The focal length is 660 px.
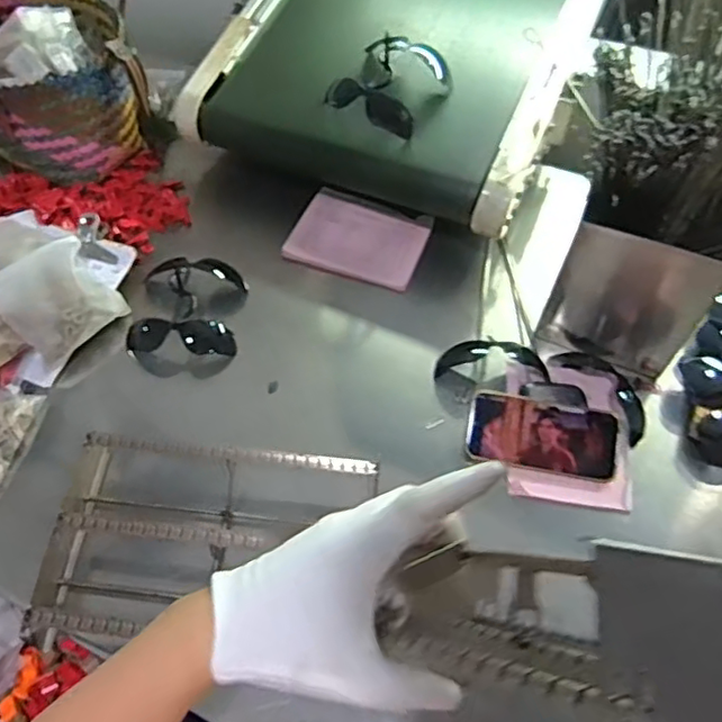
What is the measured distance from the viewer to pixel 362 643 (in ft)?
1.024

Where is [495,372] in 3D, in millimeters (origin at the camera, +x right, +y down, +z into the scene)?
(160, 13, 803)

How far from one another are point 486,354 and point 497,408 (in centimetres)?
9.5

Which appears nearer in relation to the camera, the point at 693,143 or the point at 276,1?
the point at 693,143

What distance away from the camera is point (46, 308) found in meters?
0.761

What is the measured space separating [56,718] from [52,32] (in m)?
0.826

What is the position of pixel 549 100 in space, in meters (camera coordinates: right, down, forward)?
(0.243, -0.338, 0.862)

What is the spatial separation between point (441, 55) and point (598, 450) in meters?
0.562

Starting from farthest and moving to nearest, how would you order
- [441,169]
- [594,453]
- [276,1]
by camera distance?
[276,1], [441,169], [594,453]

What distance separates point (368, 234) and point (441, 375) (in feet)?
0.778

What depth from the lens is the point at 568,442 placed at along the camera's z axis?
0.726 metres

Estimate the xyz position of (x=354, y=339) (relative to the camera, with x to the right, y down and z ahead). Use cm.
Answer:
(-0.8, -2.8, 83.6)

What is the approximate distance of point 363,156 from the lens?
2.861ft

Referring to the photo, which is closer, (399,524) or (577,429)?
(399,524)

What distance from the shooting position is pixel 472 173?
0.829m

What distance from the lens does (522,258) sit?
1077mm

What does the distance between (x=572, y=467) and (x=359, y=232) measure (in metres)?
0.416

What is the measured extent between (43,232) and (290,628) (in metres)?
0.728

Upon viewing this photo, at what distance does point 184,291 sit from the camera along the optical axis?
0.804 metres

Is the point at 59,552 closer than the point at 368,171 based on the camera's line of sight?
Yes

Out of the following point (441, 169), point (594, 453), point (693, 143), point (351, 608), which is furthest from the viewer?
point (441, 169)

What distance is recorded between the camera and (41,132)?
859mm

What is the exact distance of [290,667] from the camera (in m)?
0.309
